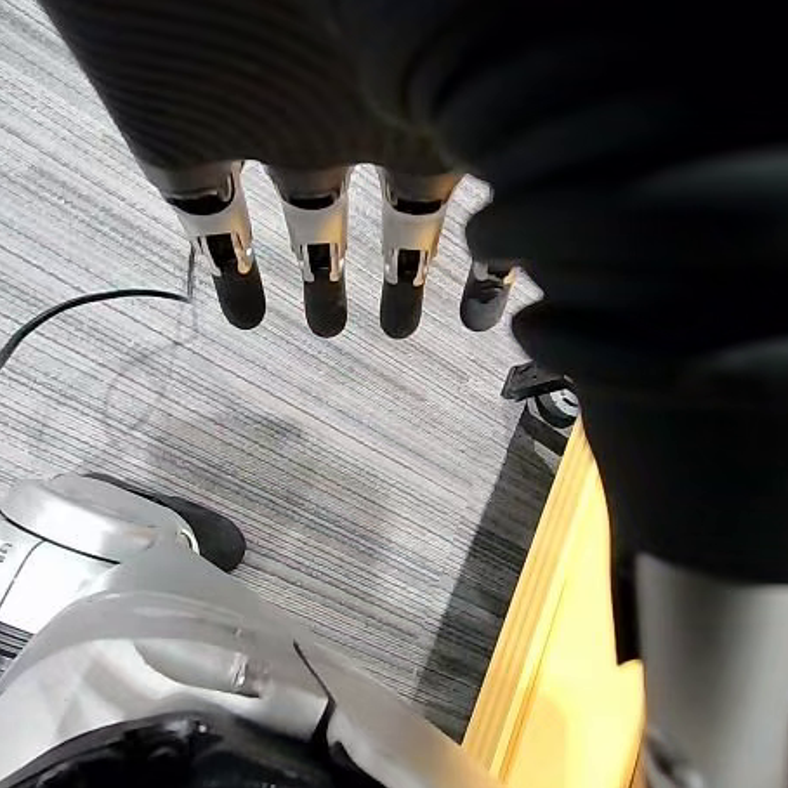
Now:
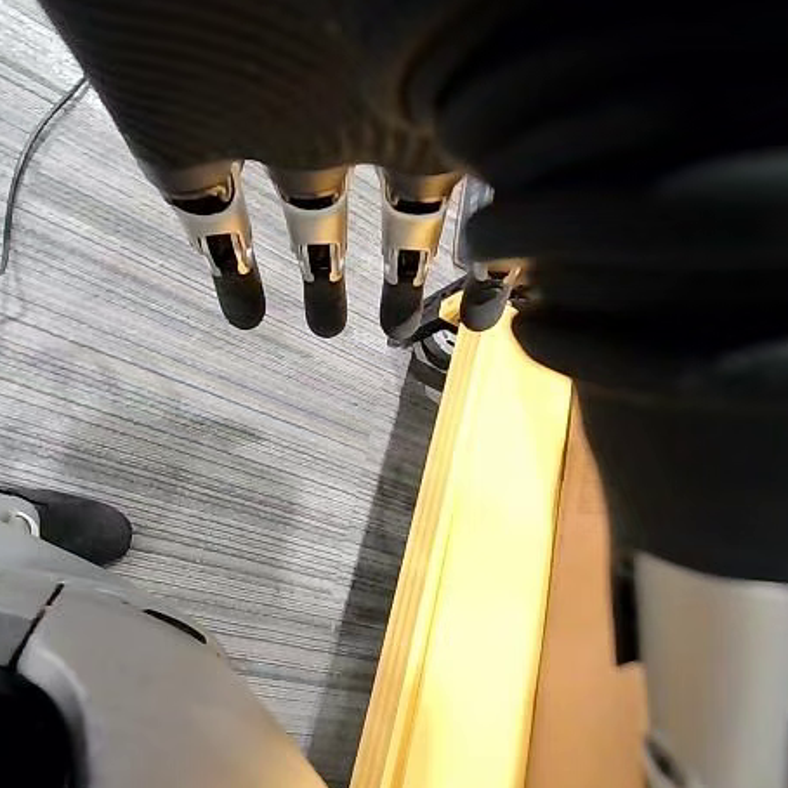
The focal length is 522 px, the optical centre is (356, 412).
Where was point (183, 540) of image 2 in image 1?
[287, 562]
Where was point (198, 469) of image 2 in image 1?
[309, 496]
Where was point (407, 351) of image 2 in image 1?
[519, 404]
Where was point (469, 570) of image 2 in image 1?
[573, 645]
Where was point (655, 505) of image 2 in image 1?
on the gripper
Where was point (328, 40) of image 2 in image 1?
on the gripper
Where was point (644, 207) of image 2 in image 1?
on the gripper
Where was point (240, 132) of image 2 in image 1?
on the gripper
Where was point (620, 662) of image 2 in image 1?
on the gripper
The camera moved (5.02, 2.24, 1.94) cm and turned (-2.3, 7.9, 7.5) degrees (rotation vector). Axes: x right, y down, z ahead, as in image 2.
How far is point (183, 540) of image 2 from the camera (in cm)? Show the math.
In image 1: (287, 562)
Lens distortion: small
Corrected for the turn = (287, 562) rotated by (2.3, -7.9, -7.5) degrees = (233, 556)
Parallax in x = 233 − 183 = 50 px
Pixels from centre = 233 − 356 = -123 px
Depth = (focal length × move right − pixels from centre × move ahead) / parallax = (522 × 5.02 − (-123) × 1.94) / 50 = (2620.44 − (-238.62)) / 50 = 2859.06 / 50 = 57.2 cm
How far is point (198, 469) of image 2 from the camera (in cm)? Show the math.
In image 1: (309, 496)
Lens distortion: small
Corrected for the turn = (309, 496) rotated by (2.3, -7.9, -7.5) degrees = (246, 486)
Parallax in x = 246 − 198 = 48 px
Pixels from centre = 246 − 356 = -110 px
Depth = (focal length × move right − pixels from centre × move ahead) / parallax = (522 × 5.02 − (-110) × 1.94) / 48 = (2620.44 − (-213.4)) / 48 = 2833.84 / 48 = 59.0 cm
